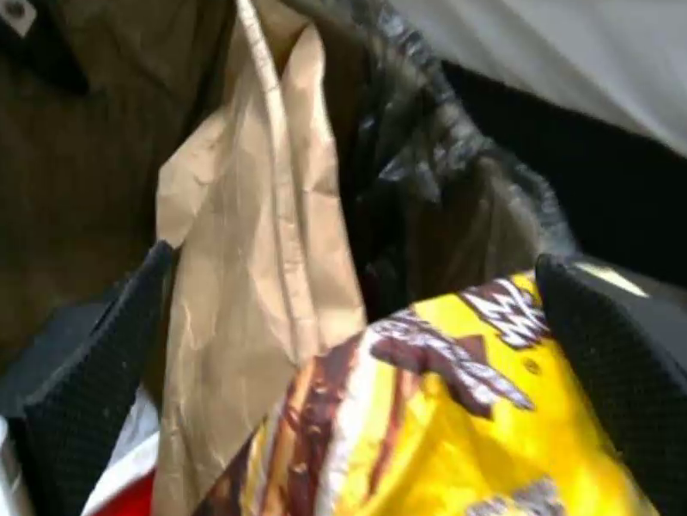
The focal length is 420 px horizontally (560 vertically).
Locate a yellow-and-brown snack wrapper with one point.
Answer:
(461, 445)

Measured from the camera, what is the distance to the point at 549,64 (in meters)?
0.503

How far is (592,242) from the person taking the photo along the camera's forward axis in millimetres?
596

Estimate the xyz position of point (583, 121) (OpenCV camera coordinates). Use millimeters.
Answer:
(305, -130, 547)

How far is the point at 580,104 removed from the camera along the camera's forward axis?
0.529 m

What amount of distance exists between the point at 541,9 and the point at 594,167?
0.628ft

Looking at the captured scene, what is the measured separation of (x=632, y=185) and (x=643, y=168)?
19 millimetres

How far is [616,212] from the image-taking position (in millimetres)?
590

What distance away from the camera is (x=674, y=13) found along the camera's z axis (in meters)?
0.465

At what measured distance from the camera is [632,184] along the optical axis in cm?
57.9

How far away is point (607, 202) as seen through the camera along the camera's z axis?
58.4 centimetres

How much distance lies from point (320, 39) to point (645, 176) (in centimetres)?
57.0

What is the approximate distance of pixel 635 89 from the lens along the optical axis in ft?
1.663

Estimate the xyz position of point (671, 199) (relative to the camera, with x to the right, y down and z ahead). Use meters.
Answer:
(0.449, -0.059, 0.591)

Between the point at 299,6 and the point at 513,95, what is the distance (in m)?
0.420
